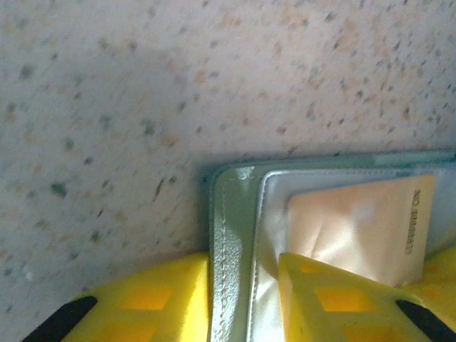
three-part TCP move to the card holder located at x=230, y=220 (cm):
left 0.5 / up 1.6 / forward 0.3
